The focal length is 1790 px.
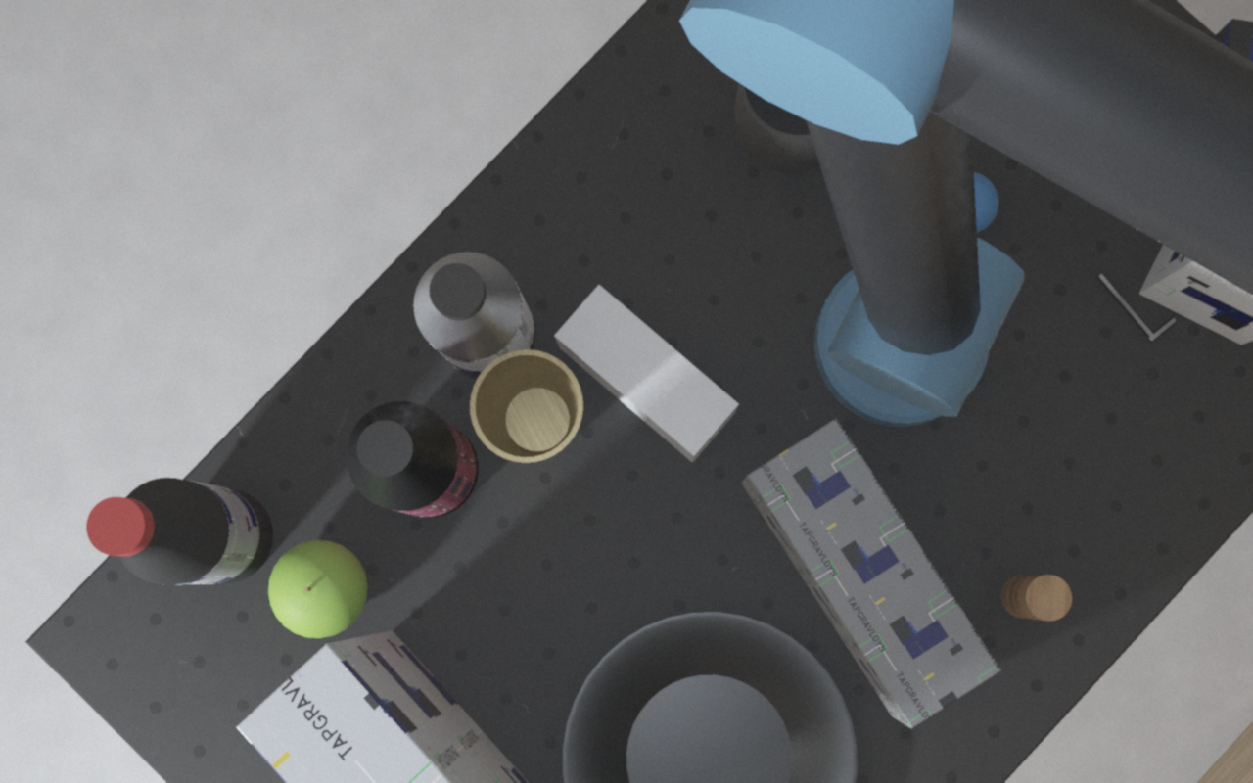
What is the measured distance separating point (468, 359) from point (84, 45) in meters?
1.066

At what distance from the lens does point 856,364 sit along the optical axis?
1.010 m

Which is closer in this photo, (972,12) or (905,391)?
(972,12)

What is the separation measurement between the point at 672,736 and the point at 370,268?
892 mm

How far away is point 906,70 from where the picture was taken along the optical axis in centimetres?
52.4

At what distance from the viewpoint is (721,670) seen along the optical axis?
1119 millimetres

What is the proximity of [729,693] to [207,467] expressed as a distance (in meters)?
0.362

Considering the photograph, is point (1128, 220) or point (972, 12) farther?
point (1128, 220)

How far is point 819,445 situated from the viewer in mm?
1044

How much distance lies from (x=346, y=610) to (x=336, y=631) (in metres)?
0.019

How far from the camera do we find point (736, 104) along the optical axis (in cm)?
111.9

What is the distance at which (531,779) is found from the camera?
112.0 cm

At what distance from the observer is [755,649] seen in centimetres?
111.4

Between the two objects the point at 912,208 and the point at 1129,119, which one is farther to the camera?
the point at 912,208

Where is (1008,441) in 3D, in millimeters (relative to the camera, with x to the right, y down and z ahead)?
(242, 32, 1136)

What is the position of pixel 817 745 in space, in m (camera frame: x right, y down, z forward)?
(0.118, 0.219, 1.108)

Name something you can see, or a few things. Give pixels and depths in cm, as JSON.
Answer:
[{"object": "block", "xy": [645, 373], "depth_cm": 108.2}]

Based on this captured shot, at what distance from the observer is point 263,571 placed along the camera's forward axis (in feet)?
3.732
